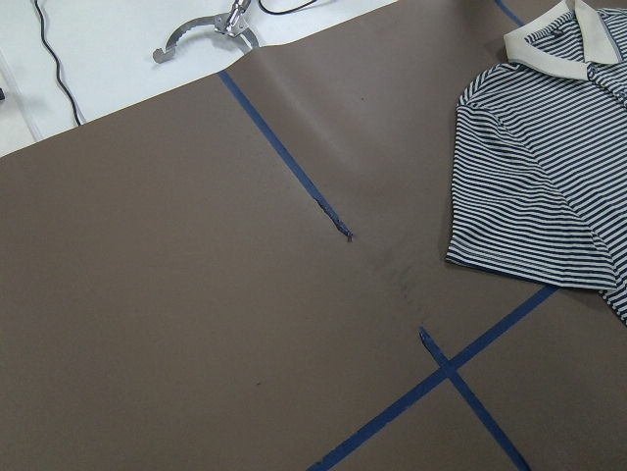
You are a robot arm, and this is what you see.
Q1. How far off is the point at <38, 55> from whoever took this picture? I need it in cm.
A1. 64.5

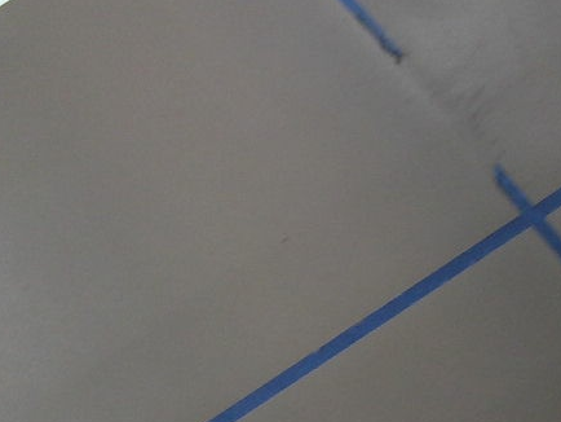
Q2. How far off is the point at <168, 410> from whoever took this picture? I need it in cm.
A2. 39.5

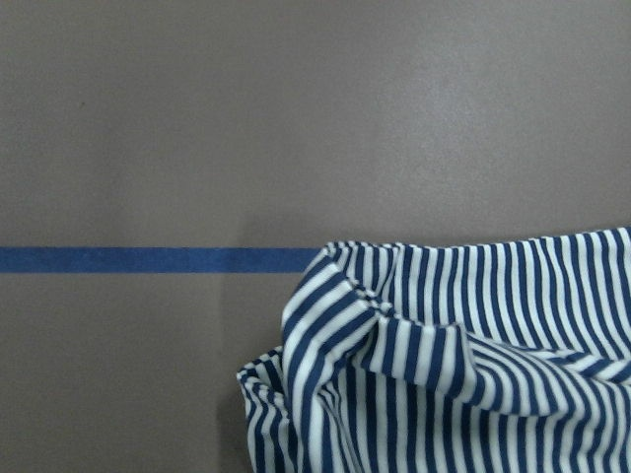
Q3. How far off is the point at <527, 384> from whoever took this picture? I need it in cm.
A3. 15.3

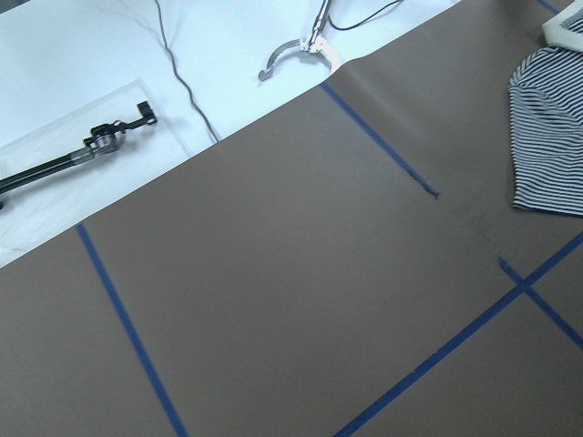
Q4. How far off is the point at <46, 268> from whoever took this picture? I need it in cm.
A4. 54.1

